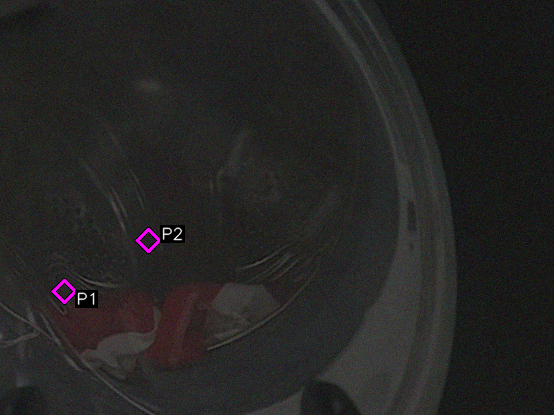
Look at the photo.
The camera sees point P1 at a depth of 17.3 inches.
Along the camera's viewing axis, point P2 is 17.3 inches out.
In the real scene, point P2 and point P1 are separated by 2.8 inches, point to point.
